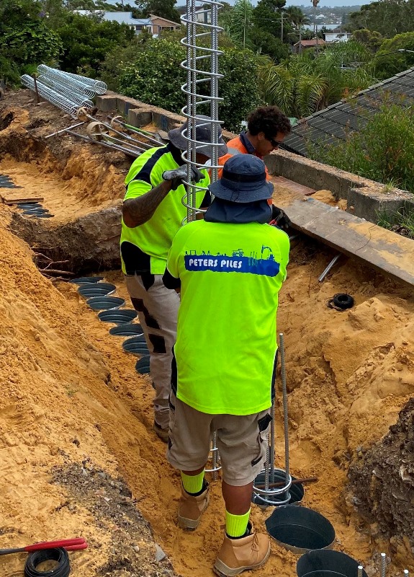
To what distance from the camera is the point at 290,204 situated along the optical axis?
20.7ft

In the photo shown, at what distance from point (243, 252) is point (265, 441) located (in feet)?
3.29

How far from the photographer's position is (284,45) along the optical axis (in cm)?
3253

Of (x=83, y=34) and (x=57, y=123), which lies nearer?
(x=57, y=123)

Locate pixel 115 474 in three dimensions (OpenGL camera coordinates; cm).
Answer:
(-47, -95, -320)

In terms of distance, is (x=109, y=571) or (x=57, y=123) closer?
(x=109, y=571)

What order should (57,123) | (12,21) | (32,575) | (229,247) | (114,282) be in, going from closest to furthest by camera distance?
(32,575) → (229,247) → (114,282) → (57,123) → (12,21)

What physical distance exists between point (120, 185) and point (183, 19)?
5674 millimetres

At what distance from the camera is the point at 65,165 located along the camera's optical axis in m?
10.6

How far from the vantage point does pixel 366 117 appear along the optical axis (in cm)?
821

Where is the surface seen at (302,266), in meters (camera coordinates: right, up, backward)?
(0.88, 0.20, -5.81)

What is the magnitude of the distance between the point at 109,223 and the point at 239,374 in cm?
510

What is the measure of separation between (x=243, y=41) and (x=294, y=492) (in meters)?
23.0

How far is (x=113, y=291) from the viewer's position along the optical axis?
735 cm

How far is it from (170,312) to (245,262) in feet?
4.30

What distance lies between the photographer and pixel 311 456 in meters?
4.34

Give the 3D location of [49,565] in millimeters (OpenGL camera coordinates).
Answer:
(-608, -1067, -2414)

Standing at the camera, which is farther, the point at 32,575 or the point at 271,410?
the point at 271,410

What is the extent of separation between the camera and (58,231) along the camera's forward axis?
7543mm

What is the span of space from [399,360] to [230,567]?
174cm

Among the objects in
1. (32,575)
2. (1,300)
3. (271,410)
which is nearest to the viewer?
(32,575)

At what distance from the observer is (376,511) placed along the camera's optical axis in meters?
3.57

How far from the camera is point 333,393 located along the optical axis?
453 centimetres
